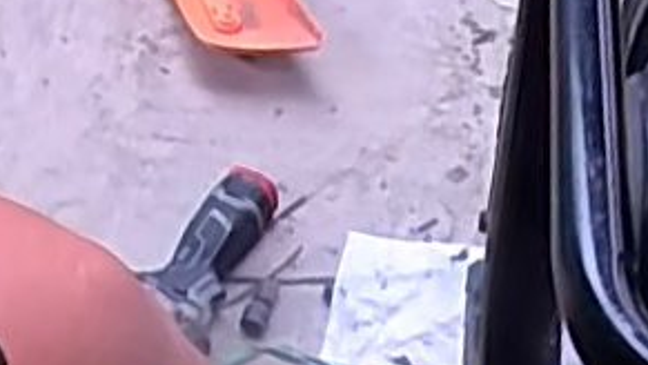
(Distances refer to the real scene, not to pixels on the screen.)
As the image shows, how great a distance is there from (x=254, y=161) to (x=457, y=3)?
0.968 feet

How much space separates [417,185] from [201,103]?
22.6 centimetres

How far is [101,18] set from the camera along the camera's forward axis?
51.33 inches

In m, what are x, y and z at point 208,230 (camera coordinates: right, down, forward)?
(-0.098, 0.041, 1.062)

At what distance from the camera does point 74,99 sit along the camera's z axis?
4.038 feet

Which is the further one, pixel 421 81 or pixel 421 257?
pixel 421 81

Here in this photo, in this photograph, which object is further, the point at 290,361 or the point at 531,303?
the point at 290,361

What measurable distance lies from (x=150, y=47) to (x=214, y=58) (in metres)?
0.072

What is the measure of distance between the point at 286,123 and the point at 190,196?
124 millimetres

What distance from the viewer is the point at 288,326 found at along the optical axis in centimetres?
106.0

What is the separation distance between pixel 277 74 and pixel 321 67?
44 millimetres

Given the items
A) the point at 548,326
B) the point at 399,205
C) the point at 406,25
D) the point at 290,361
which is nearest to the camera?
the point at 548,326

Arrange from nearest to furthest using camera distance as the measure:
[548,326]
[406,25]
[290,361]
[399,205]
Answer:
[548,326] < [290,361] < [399,205] < [406,25]

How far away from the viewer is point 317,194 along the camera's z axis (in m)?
1.138

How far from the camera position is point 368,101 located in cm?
121.4

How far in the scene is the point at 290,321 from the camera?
1058 mm

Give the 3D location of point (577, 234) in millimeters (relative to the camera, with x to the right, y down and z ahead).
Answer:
(60, 12, 300)

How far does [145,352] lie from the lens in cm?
43.1

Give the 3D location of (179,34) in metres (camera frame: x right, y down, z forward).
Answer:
(-0.148, -0.151, 1.269)

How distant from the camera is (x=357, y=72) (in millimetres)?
1236

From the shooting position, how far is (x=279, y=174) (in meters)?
1.154

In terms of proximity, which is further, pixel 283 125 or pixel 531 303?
pixel 283 125

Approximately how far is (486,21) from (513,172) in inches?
32.74
